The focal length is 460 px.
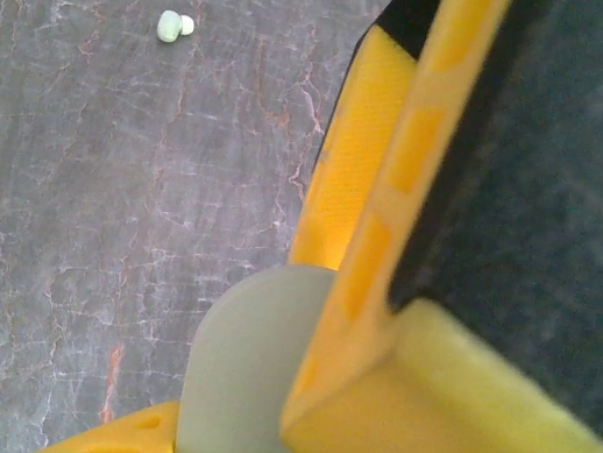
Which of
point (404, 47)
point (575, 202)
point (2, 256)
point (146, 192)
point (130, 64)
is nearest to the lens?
point (575, 202)

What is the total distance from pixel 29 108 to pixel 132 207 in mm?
87

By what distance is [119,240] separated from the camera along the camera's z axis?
0.267 metres

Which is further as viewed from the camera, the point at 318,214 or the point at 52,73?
the point at 52,73

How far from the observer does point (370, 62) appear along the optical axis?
0.302 ft

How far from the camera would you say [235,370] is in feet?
0.233

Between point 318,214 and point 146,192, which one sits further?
point 146,192

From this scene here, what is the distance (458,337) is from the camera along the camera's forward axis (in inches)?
1.09

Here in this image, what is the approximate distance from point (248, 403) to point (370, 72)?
0.066m

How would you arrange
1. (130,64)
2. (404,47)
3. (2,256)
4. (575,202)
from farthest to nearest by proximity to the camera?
(130,64), (2,256), (404,47), (575,202)

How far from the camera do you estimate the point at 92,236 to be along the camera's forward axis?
0.263m

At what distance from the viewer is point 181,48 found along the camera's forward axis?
1.052ft

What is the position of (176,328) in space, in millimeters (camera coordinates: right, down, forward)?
(-73, 60, 263)

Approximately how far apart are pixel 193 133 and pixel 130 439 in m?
0.256

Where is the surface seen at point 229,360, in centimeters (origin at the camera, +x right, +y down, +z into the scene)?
(-1.1, 2.1, 7.1)

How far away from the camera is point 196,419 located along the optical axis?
7.0 centimetres

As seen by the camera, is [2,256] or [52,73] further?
[52,73]

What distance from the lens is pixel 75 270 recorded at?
10.00 inches

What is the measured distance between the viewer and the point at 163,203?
0.929 ft

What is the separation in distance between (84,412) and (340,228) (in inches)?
8.20

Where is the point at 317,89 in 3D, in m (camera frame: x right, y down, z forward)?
(0.011, -0.103, 0.349)

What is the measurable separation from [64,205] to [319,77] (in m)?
0.204
